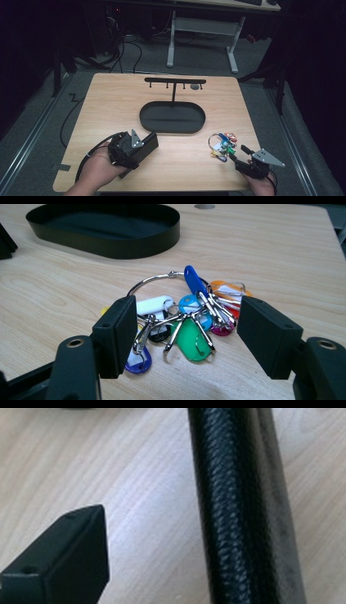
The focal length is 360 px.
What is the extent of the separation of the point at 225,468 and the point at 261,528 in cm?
2.0

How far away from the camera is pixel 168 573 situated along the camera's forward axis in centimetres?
20.5

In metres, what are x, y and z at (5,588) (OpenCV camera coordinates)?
(-0.031, 0.015, 0.070)

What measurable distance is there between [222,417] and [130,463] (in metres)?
0.14

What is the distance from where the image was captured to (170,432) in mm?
222

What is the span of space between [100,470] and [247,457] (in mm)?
145

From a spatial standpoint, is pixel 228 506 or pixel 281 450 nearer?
pixel 228 506

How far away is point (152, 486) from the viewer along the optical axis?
0.717ft

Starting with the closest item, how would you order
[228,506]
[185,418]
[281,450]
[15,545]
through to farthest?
[228,506] < [281,450] < [185,418] < [15,545]

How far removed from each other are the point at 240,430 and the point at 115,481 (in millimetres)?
143

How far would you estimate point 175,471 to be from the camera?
21.6cm

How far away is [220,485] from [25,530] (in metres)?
0.18

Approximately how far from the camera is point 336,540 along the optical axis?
18.1cm

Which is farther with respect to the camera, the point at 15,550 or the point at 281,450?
the point at 15,550

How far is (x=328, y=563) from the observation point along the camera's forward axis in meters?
0.18

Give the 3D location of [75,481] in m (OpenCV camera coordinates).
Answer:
(-0.062, -0.015, 0.235)

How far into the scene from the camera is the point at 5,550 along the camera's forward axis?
242mm

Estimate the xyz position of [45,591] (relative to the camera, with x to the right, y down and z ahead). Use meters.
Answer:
(-0.024, 0.016, 0.069)

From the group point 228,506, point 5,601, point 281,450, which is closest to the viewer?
point 5,601

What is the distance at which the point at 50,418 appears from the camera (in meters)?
0.25

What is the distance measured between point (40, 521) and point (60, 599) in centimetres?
17.5

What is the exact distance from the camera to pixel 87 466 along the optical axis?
0.770 feet

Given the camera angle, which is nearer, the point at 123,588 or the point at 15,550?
the point at 123,588
